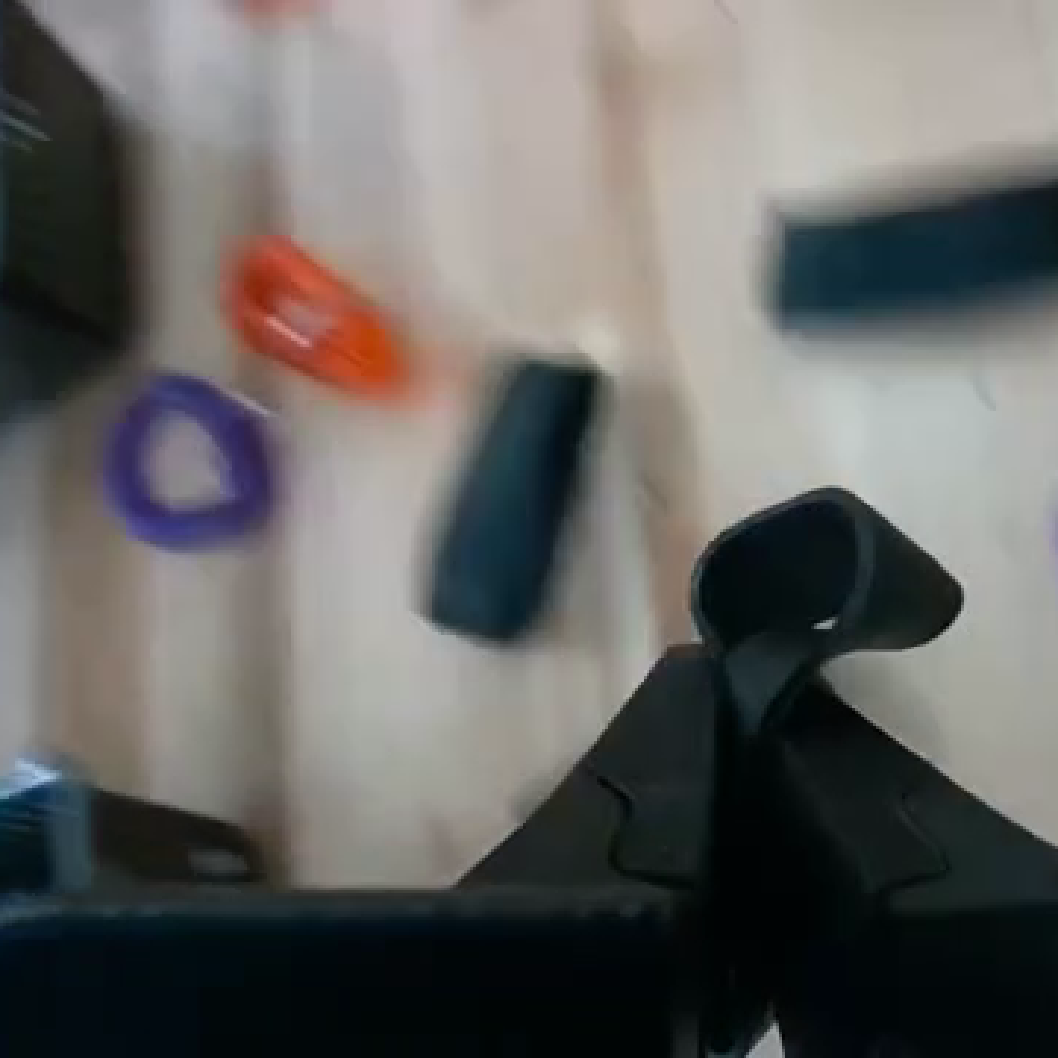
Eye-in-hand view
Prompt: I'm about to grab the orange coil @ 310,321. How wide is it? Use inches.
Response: That'd be about 0.9 inches.

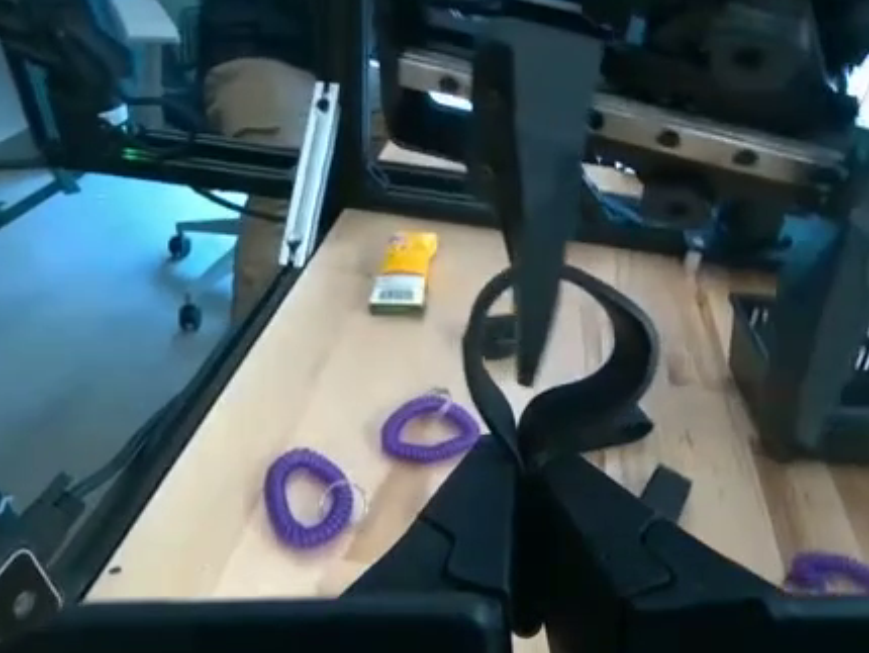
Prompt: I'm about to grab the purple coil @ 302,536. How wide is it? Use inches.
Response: That'd be about 1.7 inches.

